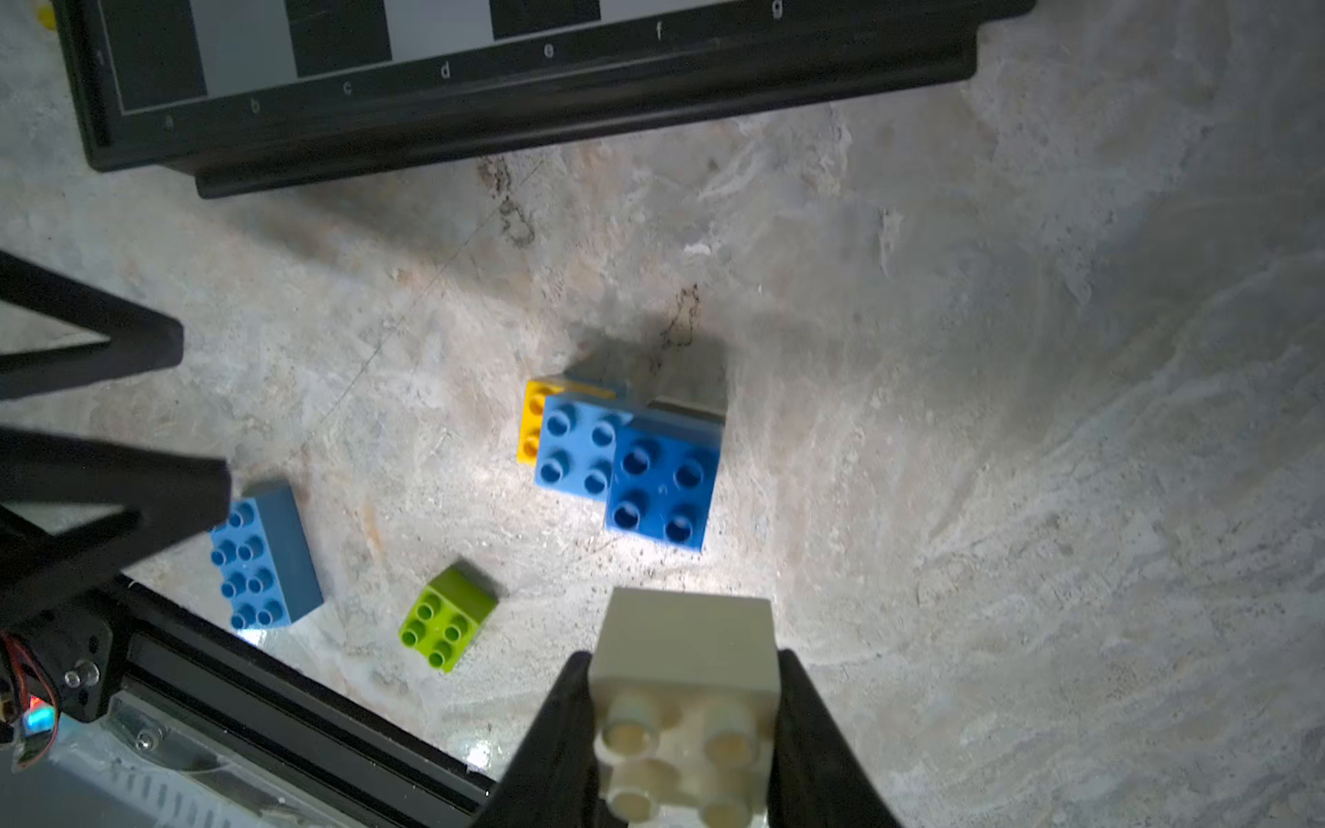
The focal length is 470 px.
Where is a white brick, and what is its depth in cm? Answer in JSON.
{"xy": [687, 631], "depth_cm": 7.8}
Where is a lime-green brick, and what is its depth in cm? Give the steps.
Location: (449, 617)
Edges: (419, 594), (477, 634)
Size in the image = sqrt((477 - 419)^2 + (634 - 594)^2) = 70 px
Physical size: about 3.3 cm
Distance = focal length * physical size / size in the image = 470 * 3.3 / 70 = 22.2 cm
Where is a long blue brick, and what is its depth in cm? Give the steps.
Location: (266, 559)
Edges: (243, 496), (281, 626)
Size in the image = sqrt((281 - 243)^2 + (626 - 496)^2) = 135 px
Physical size: about 6.4 cm
Distance = focal length * physical size / size in the image = 470 * 6.4 / 135 = 22.3 cm
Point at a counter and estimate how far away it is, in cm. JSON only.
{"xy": [1003, 431], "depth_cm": 20.8}
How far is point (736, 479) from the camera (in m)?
0.222
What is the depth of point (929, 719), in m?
0.233
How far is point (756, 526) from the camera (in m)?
0.224
